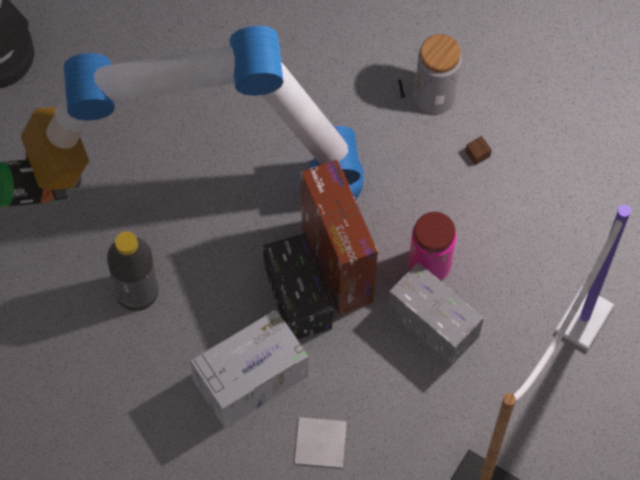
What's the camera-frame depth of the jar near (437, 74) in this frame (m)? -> Estimated at 2.9 m.
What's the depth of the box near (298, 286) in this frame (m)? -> Estimated at 2.8 m.
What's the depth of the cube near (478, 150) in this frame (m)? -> Estimated at 2.9 m.
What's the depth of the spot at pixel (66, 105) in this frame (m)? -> Estimated at 2.7 m.
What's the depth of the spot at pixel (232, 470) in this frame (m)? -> Estimated at 2.8 m.
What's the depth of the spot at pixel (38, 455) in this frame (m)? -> Estimated at 2.8 m.
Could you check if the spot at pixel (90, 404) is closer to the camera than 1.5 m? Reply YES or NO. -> NO
